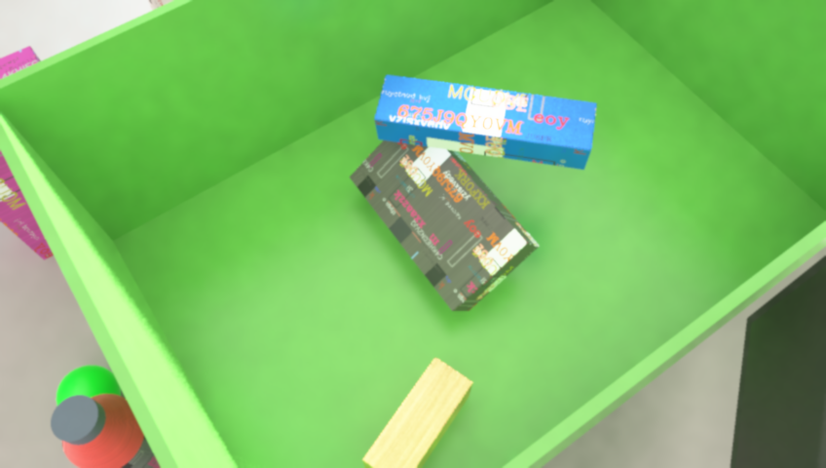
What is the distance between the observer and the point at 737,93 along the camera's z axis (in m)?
0.68

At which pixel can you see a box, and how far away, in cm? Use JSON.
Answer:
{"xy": [444, 219], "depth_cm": 59.7}

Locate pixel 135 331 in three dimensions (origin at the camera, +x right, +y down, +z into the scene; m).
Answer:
(-0.191, 0.067, 0.469)

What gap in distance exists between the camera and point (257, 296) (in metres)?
0.62

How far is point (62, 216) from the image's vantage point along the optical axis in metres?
0.46

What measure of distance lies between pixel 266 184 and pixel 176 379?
0.23 meters

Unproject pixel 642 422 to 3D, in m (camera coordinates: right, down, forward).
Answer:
(0.194, 0.159, 0.574)

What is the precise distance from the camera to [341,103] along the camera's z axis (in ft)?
2.29

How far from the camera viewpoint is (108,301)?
434mm

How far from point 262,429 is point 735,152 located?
53.5 cm

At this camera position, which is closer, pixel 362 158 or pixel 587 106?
pixel 587 106

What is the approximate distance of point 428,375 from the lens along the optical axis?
54.0 cm

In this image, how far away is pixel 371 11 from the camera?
0.62 metres

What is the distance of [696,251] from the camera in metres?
0.65

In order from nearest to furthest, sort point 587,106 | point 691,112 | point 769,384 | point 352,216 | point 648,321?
point 769,384
point 587,106
point 648,321
point 352,216
point 691,112

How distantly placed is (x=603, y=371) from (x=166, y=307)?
1.293ft

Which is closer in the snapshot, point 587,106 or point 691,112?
point 587,106

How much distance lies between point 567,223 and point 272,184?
11.53 inches
